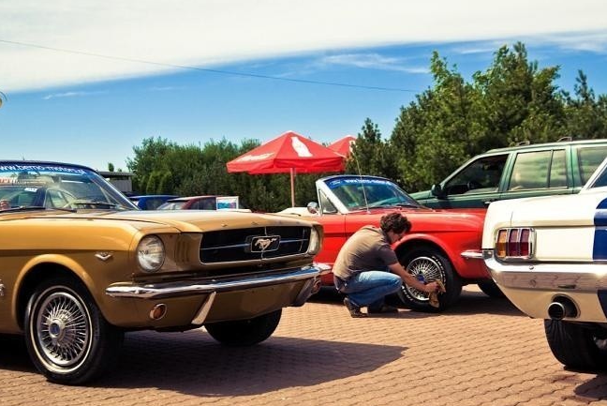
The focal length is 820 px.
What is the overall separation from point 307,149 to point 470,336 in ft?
34.0

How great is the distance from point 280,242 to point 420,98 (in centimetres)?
2163

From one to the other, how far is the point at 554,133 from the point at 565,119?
121 cm

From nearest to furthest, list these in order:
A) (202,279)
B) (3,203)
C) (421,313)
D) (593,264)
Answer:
(593,264), (202,279), (3,203), (421,313)

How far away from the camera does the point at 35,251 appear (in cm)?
577

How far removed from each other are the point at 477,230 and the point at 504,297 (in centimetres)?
186

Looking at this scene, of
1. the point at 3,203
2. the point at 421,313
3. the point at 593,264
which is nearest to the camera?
the point at 593,264

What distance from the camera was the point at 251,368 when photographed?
20.3ft

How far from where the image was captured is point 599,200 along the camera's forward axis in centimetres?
482

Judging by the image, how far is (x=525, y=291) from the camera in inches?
197

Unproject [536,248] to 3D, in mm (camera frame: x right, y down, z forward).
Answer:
(1415, 274, 4997)

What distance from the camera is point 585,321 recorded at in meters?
4.74

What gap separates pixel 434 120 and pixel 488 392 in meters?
18.7

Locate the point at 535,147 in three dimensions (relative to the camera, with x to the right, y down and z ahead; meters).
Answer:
(3.26, -0.78, 11.57)

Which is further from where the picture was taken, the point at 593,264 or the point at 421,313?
the point at 421,313

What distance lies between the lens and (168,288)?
529 centimetres

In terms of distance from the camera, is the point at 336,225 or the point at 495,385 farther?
the point at 336,225

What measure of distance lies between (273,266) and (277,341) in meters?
1.47

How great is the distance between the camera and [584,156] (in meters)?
11.0

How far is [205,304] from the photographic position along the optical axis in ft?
18.0

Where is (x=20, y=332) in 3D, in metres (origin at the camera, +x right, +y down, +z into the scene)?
(-2.08, 0.95, 5.95)

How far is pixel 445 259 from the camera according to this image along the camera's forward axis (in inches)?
360

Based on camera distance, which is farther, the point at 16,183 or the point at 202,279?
the point at 16,183
